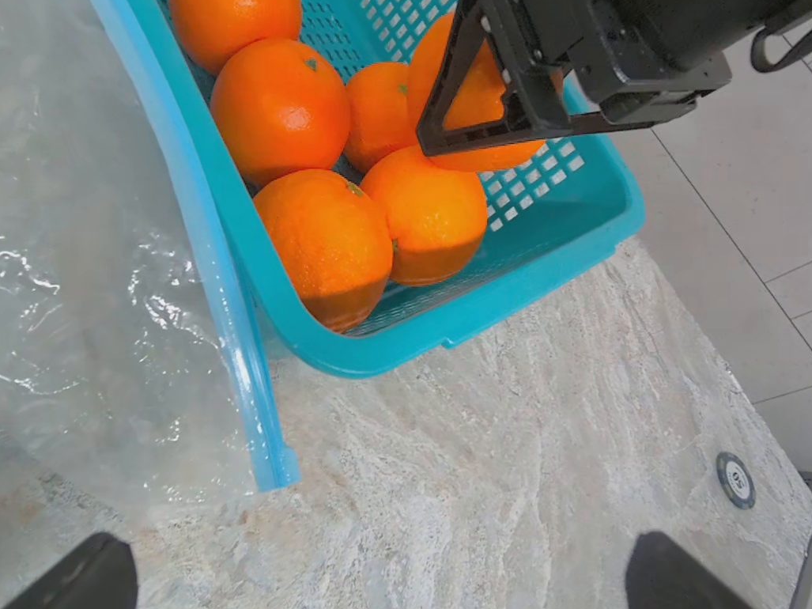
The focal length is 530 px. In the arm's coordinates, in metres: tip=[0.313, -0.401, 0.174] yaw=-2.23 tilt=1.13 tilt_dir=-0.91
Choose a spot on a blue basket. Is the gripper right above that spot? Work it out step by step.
Blue basket: pixel (531, 286)
Where the gripper would land: (197, 588)
Gap right in the image ≈ 0.109 m
Gap up in the image ≈ 0.108 m
Image right, in the arm's axes = (cos(yaw), sin(yaw)) = (cos(-2.23), sin(-2.23)) = (-0.612, -0.790)
Image up, in the arm's axes = (-sin(yaw), cos(yaw)) = (0.790, -0.612)
Move = gap right * image right + gap up * image up = 0.109 * (-0.612, -0.790) + 0.108 * (0.790, -0.612) = (0.019, -0.152) m
Target = tip + move = (0.313, -0.401) + (0.019, -0.152) = (0.332, -0.553) m
Length of the move = sqrt(0.019^2 + (-0.152)^2) = 0.153 m
Lined up (within 0.02 m)? 0.153 >= 0.02, so no
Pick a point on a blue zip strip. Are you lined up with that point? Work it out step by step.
Blue zip strip: pixel (161, 97)
Where the gripper would land: (197, 588)
Gap right in the image ≈ -0.061 m
Gap up in the image ≈ 0.124 m
Image right, in the arm's axes = (cos(yaw), sin(yaw)) = (cos(-2.23), sin(-2.23)) = (-0.612, -0.790)
Image up, in the arm's axes = (-sin(yaw), cos(yaw)) = (0.790, -0.612)
Move = gap right * image right + gap up * image up = -0.061 * (-0.612, -0.790) + 0.124 * (0.790, -0.612) = (0.135, -0.028) m
Target = tip + move = (0.313, -0.401) + (0.135, -0.028) = (0.448, -0.429) m
Length of the move = sqrt(0.135^2 + (-0.028)^2) = 0.138 m
Lined up (within 0.02 m)? 0.138 >= 0.02, so no
